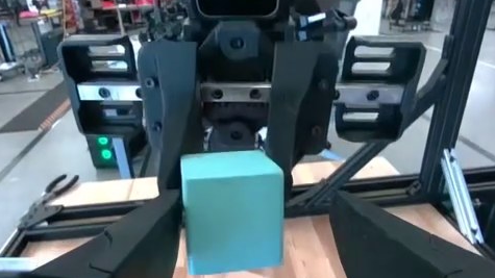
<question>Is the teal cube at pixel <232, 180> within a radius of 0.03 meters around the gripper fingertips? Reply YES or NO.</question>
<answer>YES</answer>
